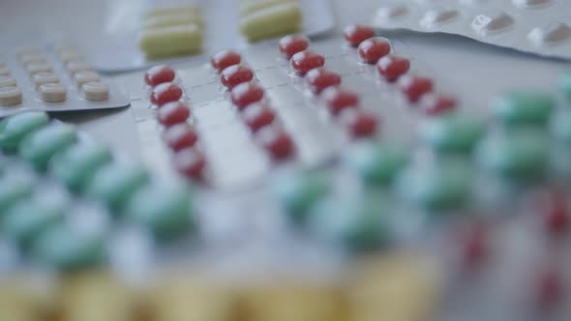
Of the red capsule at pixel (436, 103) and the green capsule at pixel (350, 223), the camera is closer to the green capsule.
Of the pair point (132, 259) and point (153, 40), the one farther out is point (153, 40).
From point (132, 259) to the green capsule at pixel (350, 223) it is 45 mm.
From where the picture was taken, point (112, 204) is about 204 mm away.
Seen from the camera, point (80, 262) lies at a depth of 191 mm.
